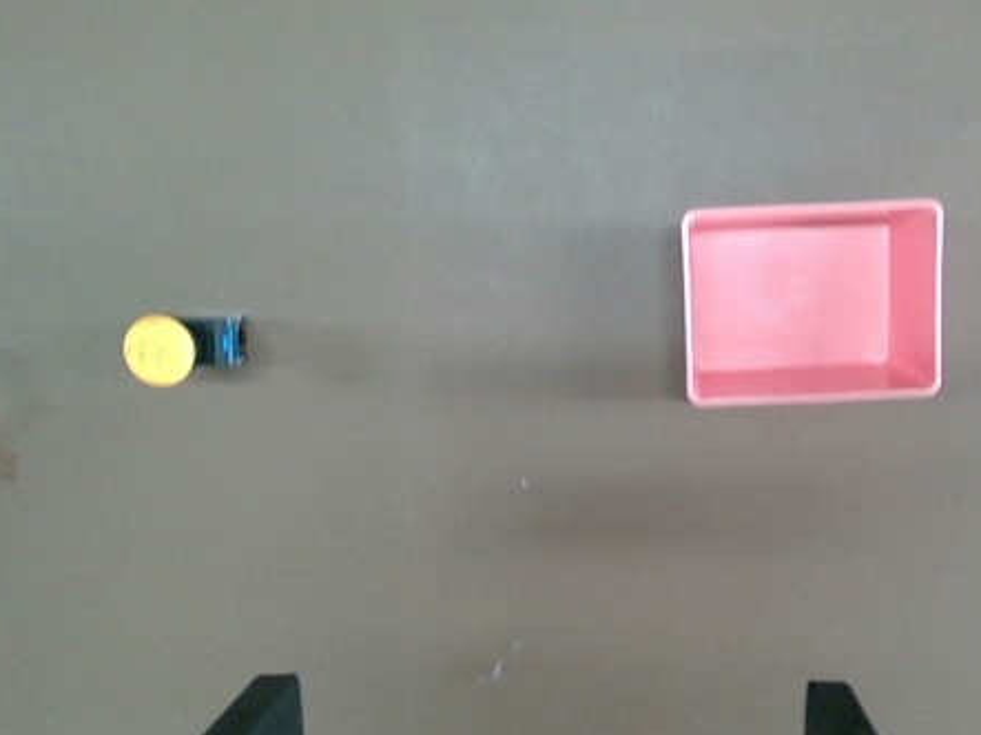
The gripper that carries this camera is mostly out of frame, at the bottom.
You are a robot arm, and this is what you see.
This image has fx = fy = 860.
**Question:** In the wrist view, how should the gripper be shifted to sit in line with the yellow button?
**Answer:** 240 millimeters to the left and 47 millimeters up to line up with the yellow button.

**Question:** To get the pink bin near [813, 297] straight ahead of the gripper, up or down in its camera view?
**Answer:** Looks like up.

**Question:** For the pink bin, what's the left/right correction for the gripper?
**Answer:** That's 139 millimeters to the right.

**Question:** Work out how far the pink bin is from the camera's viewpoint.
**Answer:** The camera is 547 millimeters from the pink bin.

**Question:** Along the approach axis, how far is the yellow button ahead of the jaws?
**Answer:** About 316 millimeters along the axis.

